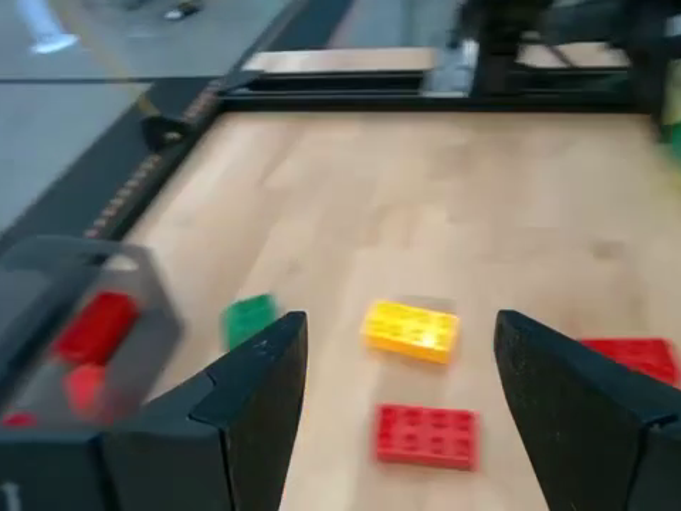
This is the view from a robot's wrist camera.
How far is the yellow block at column 409, row 330 to point column 624, row 105, in cm? Digits only. Answer: 38.0
I'm wondering how far point column 301, row 222 is from point column 287, row 129. Give it in cm. Digits only. Answer: 17.8
The yellow block at column 409, row 330 is how far from the camera, in cm? Digits only. Answer: 33.5
